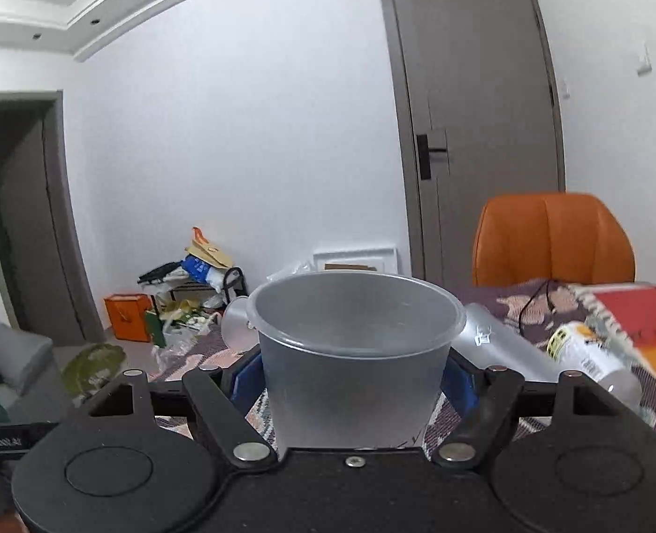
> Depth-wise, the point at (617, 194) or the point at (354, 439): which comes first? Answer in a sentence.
The closer one is the point at (354, 439).
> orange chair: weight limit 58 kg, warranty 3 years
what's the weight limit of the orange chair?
the orange chair's weight limit is 58 kg.
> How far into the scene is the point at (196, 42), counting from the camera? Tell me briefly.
Estimated at 1.74 m.
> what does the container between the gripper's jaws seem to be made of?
translucent plastic
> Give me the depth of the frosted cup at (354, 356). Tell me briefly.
Close to 0.09 m.
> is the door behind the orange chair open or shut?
the door behind the orange chair is shut.
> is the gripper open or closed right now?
open, around a tub
